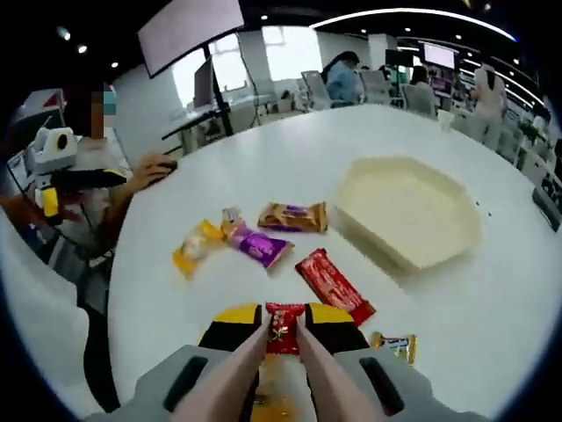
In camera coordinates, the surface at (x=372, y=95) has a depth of 1.762 m.
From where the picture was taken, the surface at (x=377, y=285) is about 0.153 m away.
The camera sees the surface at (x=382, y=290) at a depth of 0.148 m.
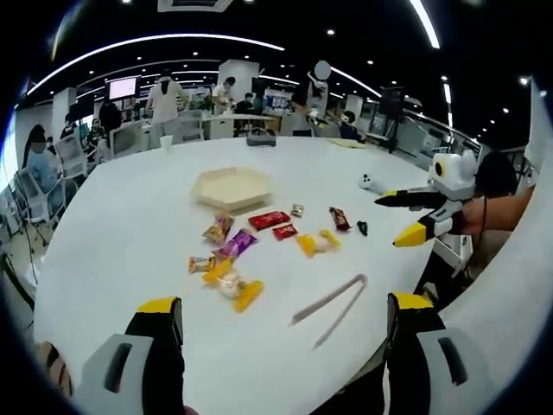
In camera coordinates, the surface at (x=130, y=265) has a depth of 0.222 m.
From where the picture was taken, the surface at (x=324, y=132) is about 1.603 m away.
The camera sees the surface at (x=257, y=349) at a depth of 0.168 m.
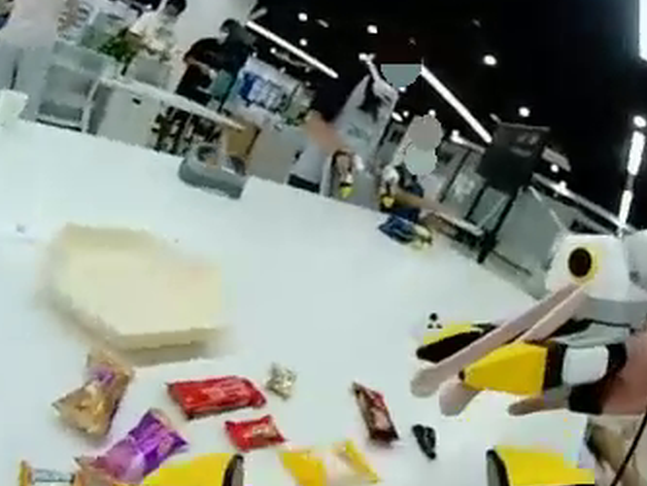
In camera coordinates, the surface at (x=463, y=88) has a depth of 5.359 m.
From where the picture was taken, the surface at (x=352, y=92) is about 1.695 m away.
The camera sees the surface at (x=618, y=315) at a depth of 0.221 m.
